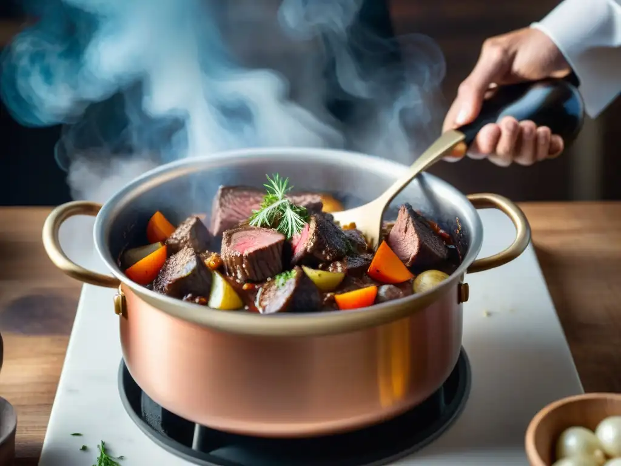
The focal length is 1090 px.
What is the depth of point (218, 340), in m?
0.669
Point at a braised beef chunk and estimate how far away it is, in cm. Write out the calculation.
Pixel: (248, 202)
Edges: (211, 210), (319, 196)
Apparent size = √((319 - 211)² + (210 - 196)²) = 109 px
Actual size ≈ 8.3 cm
Depth = focal length · actual size / apparent size = 1090 · 8.3 / 109 = 83.0 cm
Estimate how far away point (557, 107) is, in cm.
87.0
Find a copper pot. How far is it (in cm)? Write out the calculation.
Pixel: (285, 345)
Edges: (50, 256), (460, 315)
Apparent size = √((460 - 50)² + (315 - 256)²) = 414 px
Actual size ≈ 26.3 cm
Depth = focal length · actual size / apparent size = 1090 · 26.3 / 414 = 69.2 cm
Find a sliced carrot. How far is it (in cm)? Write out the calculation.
Pixel: (388, 266)
Edges: (374, 255), (406, 281)
Apparent size = √((406 - 374)² + (281 - 255)²) = 41 px
Actual size ≈ 2.9 cm
Depth = focal length · actual size / apparent size = 1090 · 2.9 / 41 = 77.1 cm
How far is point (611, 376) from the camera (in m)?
0.817
